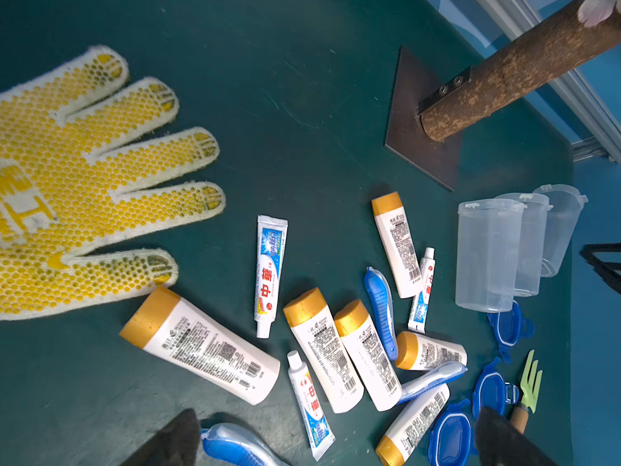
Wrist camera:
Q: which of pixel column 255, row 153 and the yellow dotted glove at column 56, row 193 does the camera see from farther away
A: pixel column 255, row 153
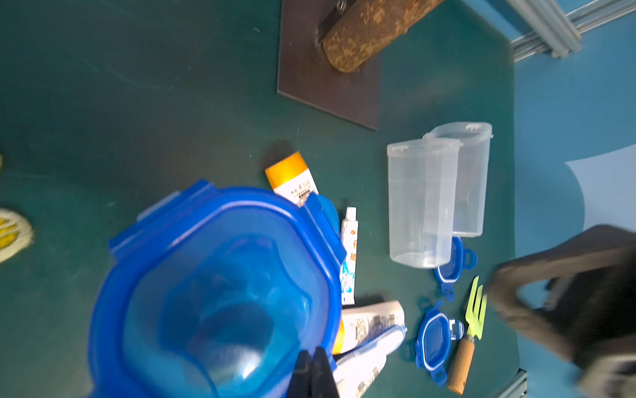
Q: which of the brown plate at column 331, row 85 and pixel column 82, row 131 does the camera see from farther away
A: the brown plate at column 331, row 85
